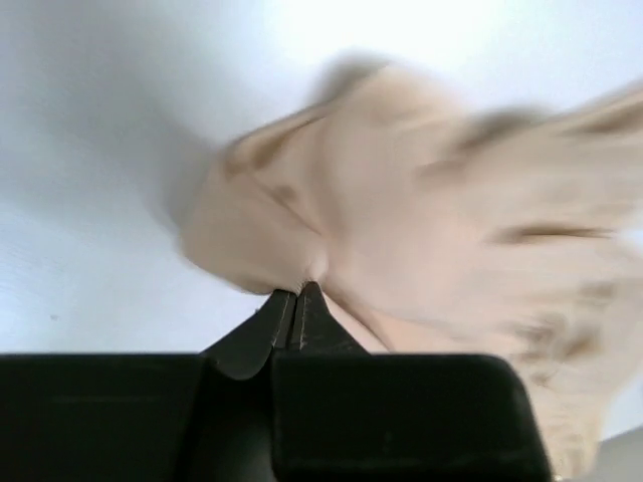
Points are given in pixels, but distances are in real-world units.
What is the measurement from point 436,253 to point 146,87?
18.9 centimetres

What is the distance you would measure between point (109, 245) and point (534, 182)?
24.5cm

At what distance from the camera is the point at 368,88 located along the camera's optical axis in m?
0.18

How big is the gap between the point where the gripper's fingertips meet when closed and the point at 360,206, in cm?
8.5

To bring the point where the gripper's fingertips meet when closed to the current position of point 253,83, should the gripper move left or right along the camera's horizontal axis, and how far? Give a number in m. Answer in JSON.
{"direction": "left", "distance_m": 0.021}

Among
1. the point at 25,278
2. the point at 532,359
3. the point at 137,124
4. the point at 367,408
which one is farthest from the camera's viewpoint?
the point at 532,359

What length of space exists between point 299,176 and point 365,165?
3.4 cm

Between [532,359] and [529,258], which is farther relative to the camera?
[532,359]

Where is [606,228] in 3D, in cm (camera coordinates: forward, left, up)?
(27.2, -20.4, 1.1)

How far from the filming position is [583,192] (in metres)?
0.24

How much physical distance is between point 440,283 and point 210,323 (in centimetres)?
16.3

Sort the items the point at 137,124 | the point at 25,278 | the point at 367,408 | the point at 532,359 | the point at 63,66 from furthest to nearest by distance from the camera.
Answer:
1. the point at 532,359
2. the point at 25,278
3. the point at 137,124
4. the point at 63,66
5. the point at 367,408

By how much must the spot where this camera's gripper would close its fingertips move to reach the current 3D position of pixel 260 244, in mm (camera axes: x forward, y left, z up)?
(73, 25, 17)

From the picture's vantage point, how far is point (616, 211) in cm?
26.0

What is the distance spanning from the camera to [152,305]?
0.25 metres

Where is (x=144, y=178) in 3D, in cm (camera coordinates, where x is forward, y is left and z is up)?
(18.9, 8.2, 3.2)

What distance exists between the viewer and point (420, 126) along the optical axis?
19.6cm

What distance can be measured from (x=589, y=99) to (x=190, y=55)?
0.663 feet

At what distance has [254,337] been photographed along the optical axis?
0.09 metres

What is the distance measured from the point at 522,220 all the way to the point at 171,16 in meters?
0.23

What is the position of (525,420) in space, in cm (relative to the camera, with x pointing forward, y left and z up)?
(3.1, -1.7, -1.4)

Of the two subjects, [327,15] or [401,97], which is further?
[401,97]

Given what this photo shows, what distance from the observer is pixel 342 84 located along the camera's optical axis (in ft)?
0.58

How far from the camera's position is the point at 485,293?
0.29m

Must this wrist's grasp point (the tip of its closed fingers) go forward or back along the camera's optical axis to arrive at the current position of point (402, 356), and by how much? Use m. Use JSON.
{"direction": "back", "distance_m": 0.115}

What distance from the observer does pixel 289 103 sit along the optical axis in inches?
7.02
